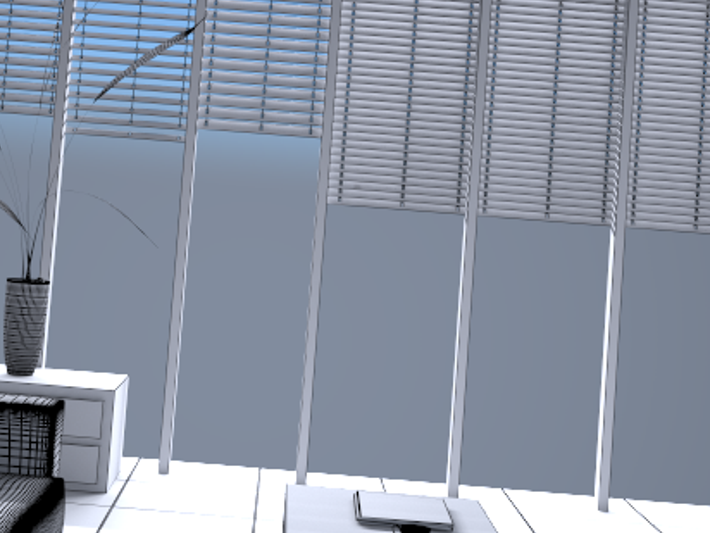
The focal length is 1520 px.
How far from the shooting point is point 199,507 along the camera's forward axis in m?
6.66

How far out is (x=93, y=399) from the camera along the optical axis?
22.2ft

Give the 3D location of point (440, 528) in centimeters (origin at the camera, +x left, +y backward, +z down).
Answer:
(-25, -472, 78)

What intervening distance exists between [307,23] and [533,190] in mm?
1375

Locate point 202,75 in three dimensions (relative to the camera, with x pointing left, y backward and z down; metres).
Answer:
(0.75, -7.41, -0.94)

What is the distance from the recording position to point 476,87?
24.1ft

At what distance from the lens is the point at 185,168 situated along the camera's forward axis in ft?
24.0

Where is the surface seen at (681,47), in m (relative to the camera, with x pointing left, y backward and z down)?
(-1.60, -7.51, -1.08)

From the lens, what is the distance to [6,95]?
7.38 metres

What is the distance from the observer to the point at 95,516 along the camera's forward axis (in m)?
6.30

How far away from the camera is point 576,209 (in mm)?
7531

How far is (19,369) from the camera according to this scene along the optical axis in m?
6.95

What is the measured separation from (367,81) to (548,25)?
941 millimetres

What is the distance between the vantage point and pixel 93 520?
6236 mm
